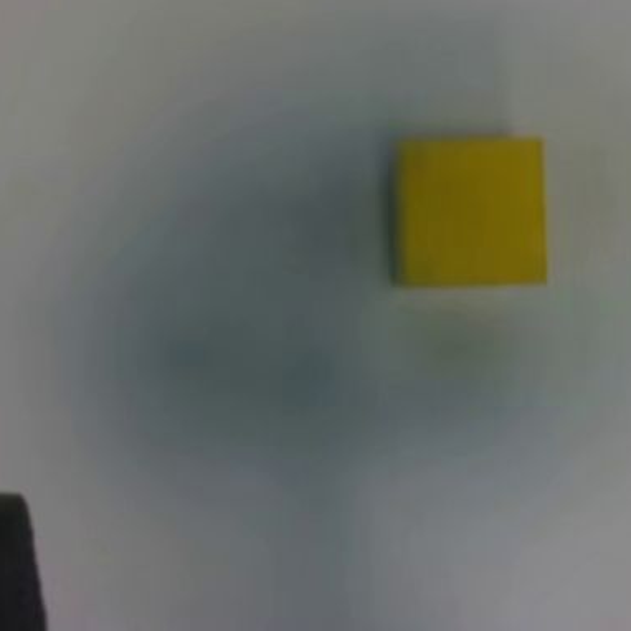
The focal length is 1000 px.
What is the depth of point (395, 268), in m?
0.308
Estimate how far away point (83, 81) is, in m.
0.307
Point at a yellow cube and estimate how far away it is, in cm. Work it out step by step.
Pixel: (471, 192)
Edges: (469, 139), (472, 284)
Span in the image = √((472 - 469)² + (284 - 139)²) = 145 px
Actual span ≈ 4.0 cm
Distance = focal length × actual span / span in the image = 1000 × 4.0 / 145 = 27.6 cm
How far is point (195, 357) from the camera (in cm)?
30.3
